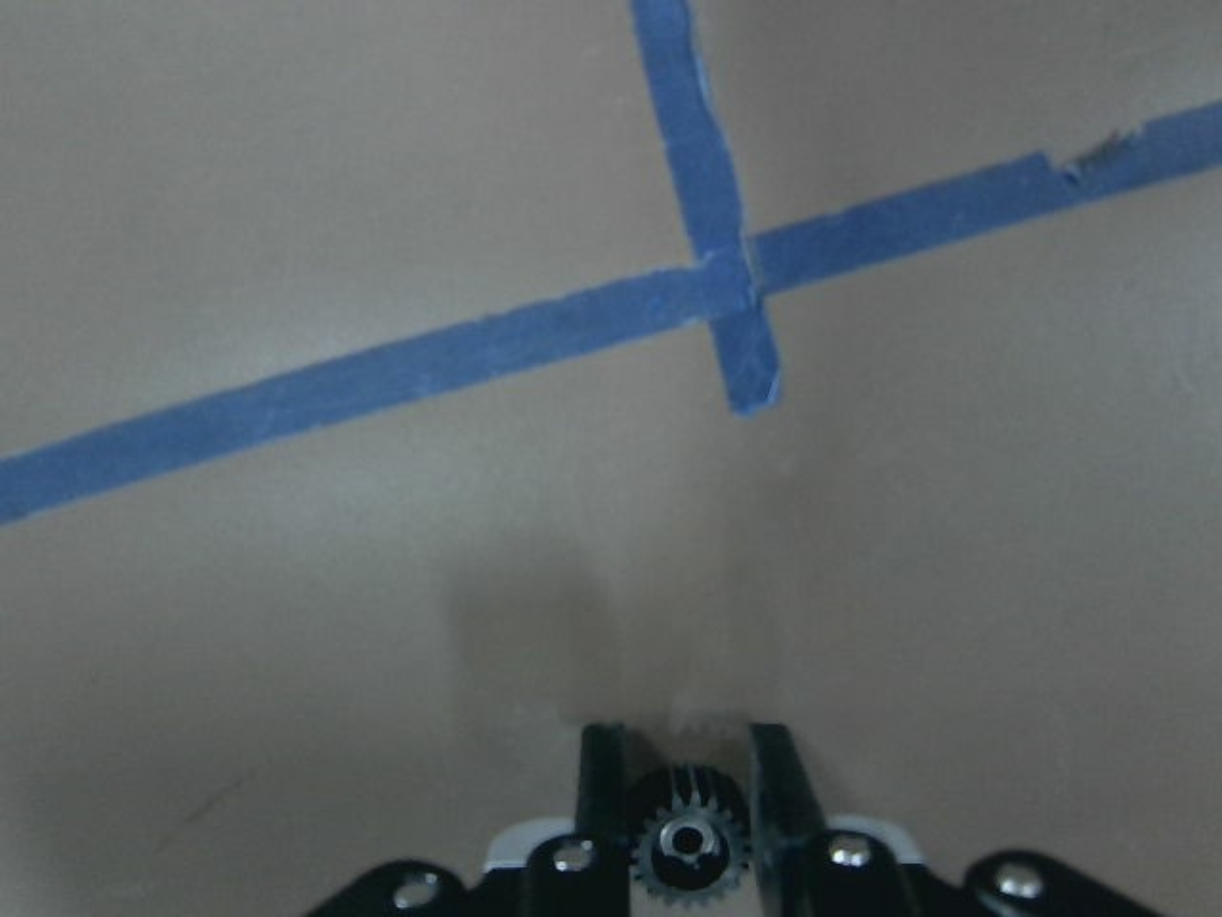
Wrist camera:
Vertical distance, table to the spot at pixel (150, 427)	0 mm
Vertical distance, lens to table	146 mm
